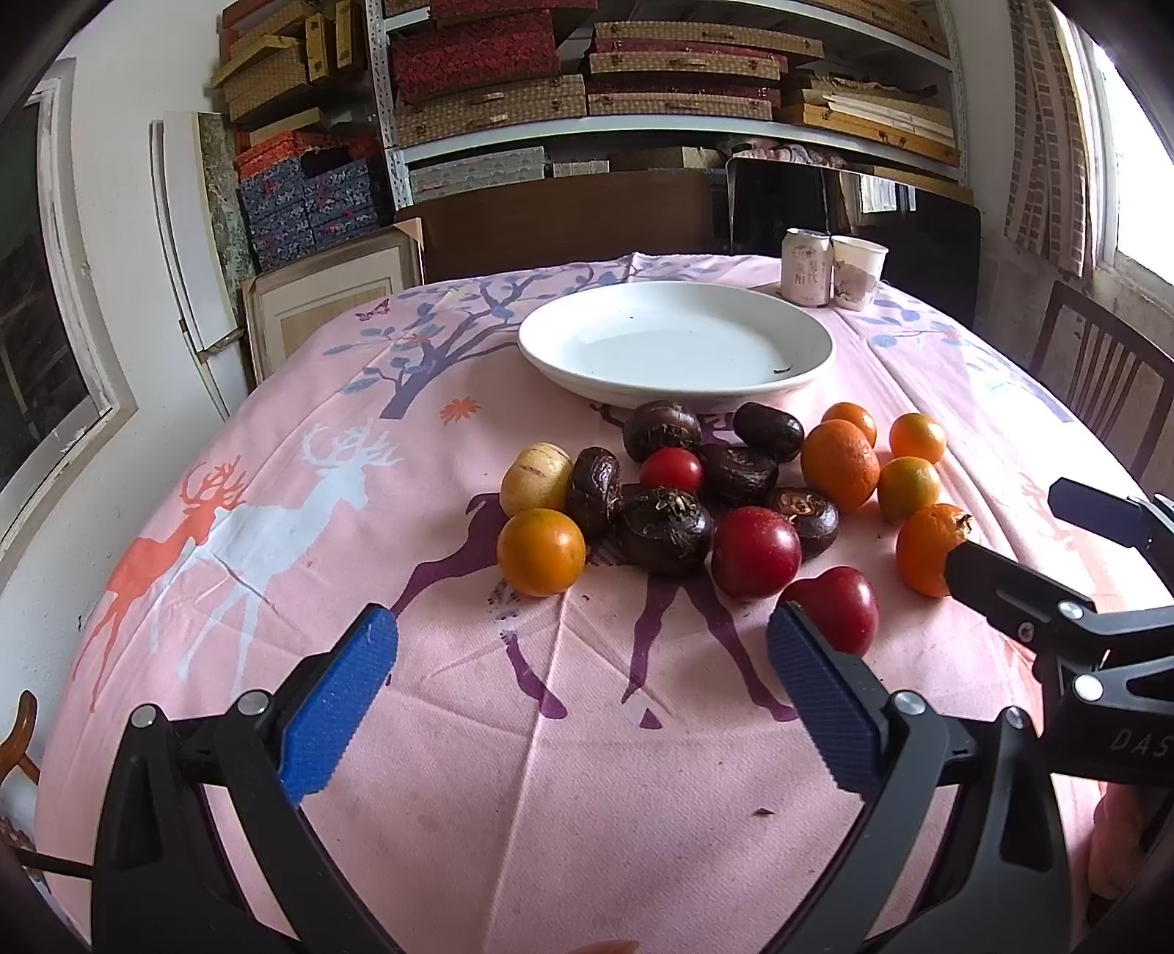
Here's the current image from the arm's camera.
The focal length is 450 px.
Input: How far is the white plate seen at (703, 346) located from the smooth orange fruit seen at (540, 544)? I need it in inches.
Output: 10.5
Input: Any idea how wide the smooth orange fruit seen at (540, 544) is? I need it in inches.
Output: 1.5
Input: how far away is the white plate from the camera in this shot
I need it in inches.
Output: 14.5
